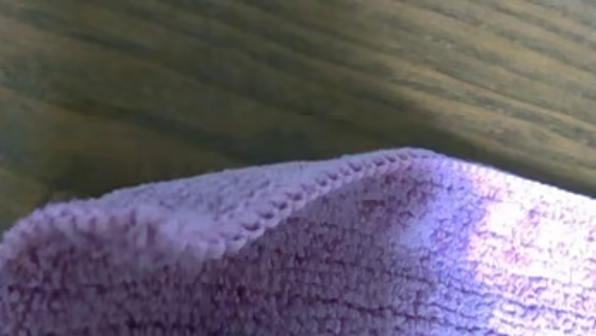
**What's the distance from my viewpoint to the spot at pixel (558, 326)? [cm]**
12.2 centimetres

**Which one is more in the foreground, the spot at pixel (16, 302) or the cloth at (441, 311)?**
The spot at pixel (16, 302)

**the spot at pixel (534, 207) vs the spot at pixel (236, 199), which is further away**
The spot at pixel (534, 207)

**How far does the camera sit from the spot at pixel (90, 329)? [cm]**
8.1 centimetres

